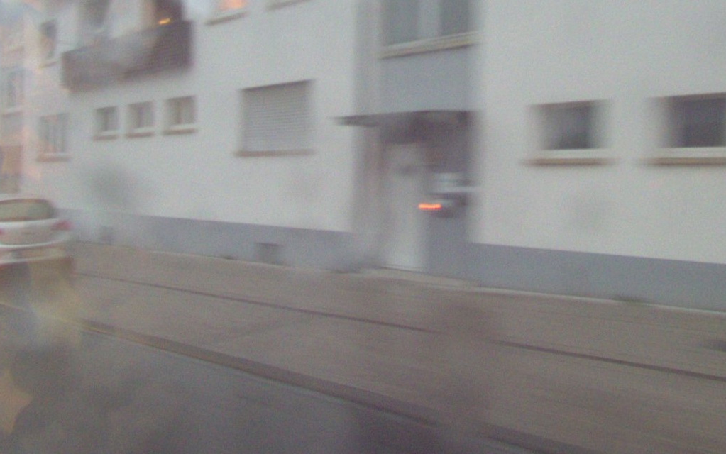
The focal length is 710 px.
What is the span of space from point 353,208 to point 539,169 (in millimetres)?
3540

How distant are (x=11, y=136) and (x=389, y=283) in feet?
55.8

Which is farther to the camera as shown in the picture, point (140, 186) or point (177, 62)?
point (140, 186)

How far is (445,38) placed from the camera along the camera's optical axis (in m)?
10.8

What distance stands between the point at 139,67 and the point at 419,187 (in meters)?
8.86

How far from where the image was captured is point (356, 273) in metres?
11.9

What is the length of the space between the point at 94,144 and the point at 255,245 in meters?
7.19

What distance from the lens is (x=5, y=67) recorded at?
23.0 meters

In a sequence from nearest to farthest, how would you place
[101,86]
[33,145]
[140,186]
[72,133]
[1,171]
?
[140,186] < [101,86] < [72,133] < [33,145] < [1,171]

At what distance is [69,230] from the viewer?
39.6 ft

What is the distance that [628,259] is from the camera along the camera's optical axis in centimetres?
887

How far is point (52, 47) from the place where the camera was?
833 inches

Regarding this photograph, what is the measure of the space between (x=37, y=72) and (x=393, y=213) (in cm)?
1453

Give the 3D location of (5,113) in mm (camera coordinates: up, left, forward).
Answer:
(3636, 11796, 22892)

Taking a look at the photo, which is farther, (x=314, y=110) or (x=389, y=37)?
(x=314, y=110)

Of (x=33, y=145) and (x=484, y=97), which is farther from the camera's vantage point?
(x=33, y=145)

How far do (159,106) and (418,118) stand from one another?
301 inches

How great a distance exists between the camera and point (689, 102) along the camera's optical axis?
8440 millimetres

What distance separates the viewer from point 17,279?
11.5m

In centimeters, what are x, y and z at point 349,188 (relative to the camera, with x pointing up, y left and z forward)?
(65, 24, 1208)

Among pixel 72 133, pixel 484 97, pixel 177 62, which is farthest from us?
pixel 72 133

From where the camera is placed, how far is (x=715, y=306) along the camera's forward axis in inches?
323

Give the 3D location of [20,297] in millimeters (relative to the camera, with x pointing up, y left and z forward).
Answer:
(-1079, 5415, 11192)
